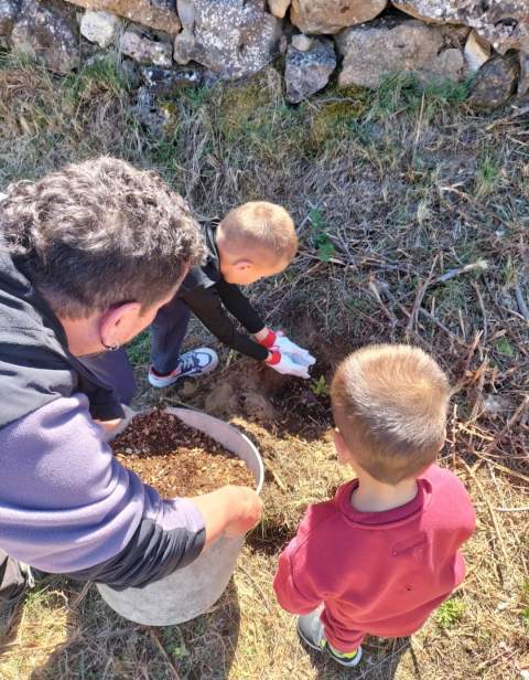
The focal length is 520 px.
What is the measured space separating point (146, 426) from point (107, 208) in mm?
956

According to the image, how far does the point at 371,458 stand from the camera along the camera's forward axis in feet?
3.79

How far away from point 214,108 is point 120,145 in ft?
1.85

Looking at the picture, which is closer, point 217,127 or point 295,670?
point 295,670

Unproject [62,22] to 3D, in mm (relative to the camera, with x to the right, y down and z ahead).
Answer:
(-1065, -1668, 2727)

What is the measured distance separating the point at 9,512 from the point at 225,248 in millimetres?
1278

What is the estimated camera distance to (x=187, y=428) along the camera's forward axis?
189 cm

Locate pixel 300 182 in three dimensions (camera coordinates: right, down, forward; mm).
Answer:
(184, -806, 2658)

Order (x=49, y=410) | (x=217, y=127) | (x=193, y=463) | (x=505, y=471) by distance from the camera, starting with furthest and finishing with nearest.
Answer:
(x=217, y=127) → (x=505, y=471) → (x=193, y=463) → (x=49, y=410)

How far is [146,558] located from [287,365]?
1.31 m

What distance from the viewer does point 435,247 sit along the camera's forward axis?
8.05 feet

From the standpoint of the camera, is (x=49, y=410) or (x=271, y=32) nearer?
(x=49, y=410)

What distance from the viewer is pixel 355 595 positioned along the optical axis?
130 centimetres

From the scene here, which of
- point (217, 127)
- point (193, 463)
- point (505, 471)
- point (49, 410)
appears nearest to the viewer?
point (49, 410)

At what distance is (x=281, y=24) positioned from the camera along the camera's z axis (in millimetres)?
2523

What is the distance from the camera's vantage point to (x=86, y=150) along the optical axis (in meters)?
2.89

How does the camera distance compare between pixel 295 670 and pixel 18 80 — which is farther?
pixel 18 80

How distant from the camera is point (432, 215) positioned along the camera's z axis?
2.48m

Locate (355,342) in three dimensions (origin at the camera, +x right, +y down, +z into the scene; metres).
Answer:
(0.44, 0.01, 2.49)

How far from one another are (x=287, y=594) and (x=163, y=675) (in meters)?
0.86

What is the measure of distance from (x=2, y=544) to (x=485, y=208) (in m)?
2.35

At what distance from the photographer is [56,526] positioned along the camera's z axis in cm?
100

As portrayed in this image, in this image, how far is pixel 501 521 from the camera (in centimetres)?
211
